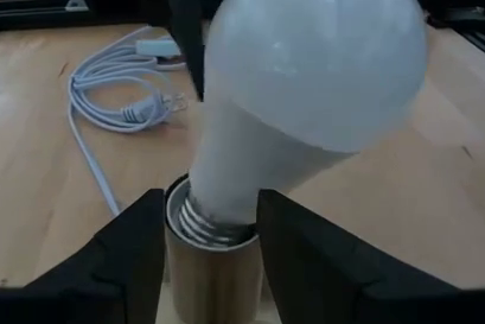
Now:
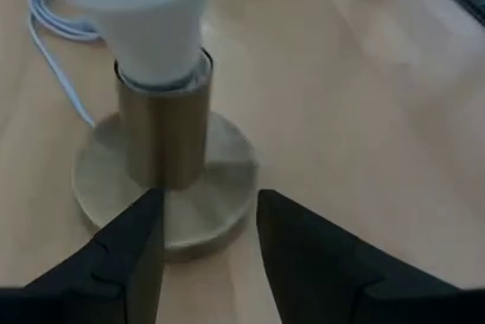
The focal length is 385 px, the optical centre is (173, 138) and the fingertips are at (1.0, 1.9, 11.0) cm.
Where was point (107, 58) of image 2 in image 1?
[146, 151]
